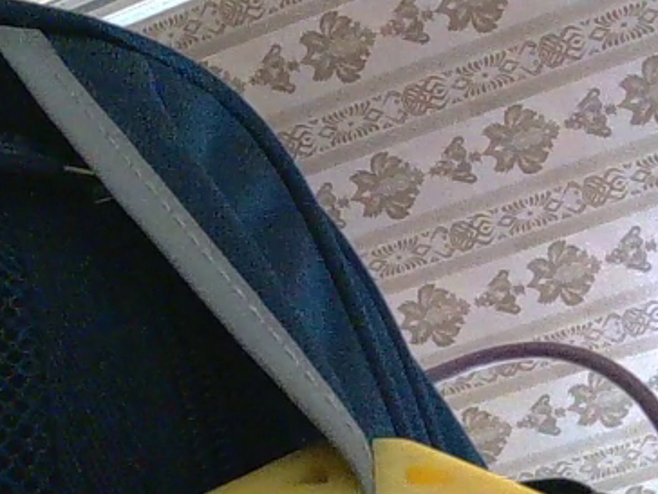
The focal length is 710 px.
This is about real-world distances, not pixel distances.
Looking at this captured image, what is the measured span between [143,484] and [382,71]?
1.950ft

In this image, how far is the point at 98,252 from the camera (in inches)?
4.93

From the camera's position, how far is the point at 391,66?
0.662 metres

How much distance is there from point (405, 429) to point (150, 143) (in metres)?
0.063

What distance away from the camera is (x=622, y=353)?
0.709m

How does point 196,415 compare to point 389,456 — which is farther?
point 196,415

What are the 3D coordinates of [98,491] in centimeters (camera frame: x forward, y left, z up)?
(10.8, 3.4, -3.6)

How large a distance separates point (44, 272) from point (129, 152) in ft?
0.096

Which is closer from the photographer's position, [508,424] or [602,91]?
[602,91]

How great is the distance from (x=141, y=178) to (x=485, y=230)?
61.7cm

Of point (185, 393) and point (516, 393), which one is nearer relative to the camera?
point (185, 393)

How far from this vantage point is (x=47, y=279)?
0.119 meters

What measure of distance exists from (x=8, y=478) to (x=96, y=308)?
3.0cm

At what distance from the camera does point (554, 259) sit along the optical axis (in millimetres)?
692

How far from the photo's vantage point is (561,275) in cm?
69.5

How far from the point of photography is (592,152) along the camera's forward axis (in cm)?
66.2

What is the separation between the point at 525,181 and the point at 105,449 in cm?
61.6

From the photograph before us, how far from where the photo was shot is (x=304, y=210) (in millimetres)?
135

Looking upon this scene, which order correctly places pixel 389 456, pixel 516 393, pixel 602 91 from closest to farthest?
pixel 389 456 → pixel 602 91 → pixel 516 393

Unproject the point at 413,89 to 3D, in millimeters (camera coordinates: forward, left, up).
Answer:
(665, -81, 151)

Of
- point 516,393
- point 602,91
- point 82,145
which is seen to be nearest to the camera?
point 82,145

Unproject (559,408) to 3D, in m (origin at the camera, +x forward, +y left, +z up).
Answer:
(0.730, -0.240, -0.167)

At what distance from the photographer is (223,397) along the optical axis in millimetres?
120
